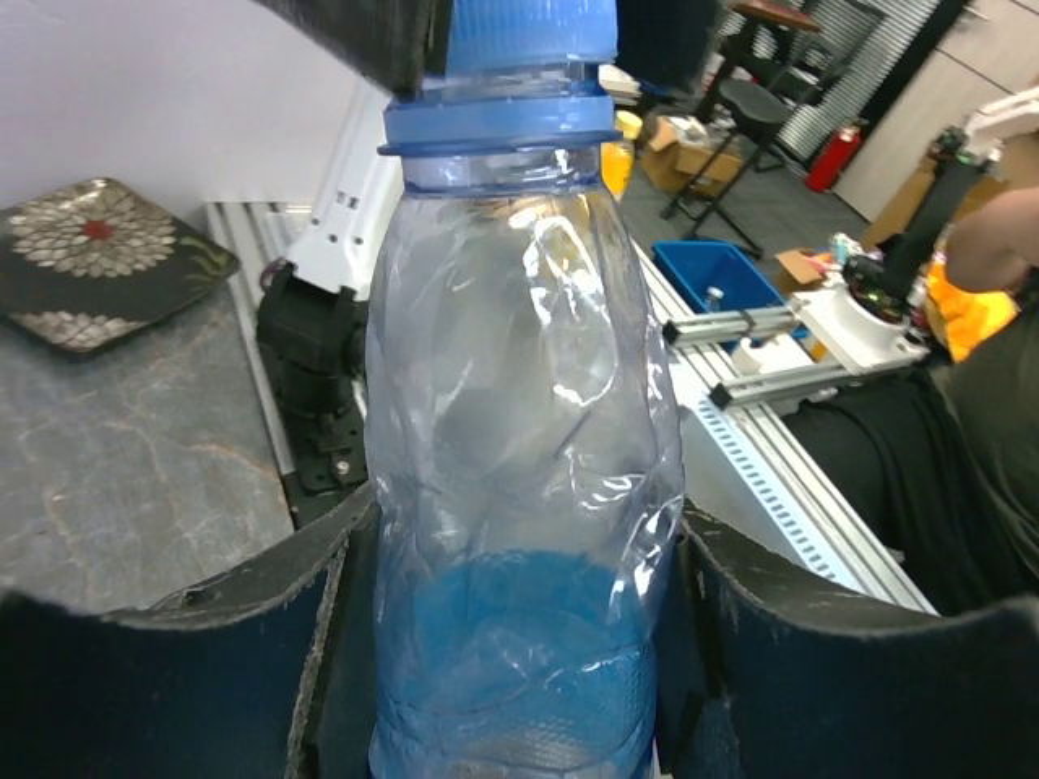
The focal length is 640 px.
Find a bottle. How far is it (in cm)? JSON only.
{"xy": [521, 406], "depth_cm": 8.5}
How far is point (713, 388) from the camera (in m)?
0.787
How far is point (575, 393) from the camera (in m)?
0.087
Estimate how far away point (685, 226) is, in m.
2.795
